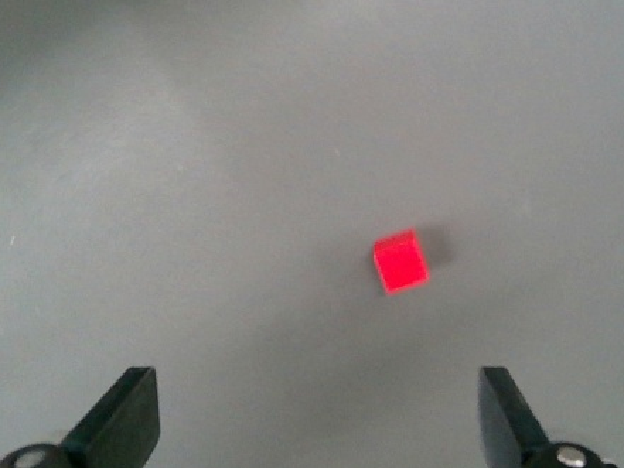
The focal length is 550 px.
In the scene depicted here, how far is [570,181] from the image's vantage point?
1.403 ft

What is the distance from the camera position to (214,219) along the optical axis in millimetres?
477

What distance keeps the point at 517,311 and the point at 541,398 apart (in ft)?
0.28

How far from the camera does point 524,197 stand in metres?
0.44

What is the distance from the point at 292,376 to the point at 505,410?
0.40m

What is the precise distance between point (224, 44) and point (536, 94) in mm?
252

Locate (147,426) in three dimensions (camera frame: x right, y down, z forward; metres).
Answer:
(-0.043, 0.051, 0.152)

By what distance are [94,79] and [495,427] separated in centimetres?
43.3

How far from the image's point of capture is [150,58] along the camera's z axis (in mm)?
446

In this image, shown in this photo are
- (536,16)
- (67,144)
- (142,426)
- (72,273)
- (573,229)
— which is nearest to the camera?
(142,426)

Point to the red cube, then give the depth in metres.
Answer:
(401, 262), 0.431 metres

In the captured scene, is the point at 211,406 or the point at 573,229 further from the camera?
the point at 211,406

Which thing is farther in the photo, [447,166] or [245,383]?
[245,383]

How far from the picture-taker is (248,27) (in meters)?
0.43

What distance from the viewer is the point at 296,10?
420 mm

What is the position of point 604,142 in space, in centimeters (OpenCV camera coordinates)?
(23.2, -7.3, 41.6)

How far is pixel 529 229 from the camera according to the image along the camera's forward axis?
44.3cm

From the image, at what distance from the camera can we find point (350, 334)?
0.49m
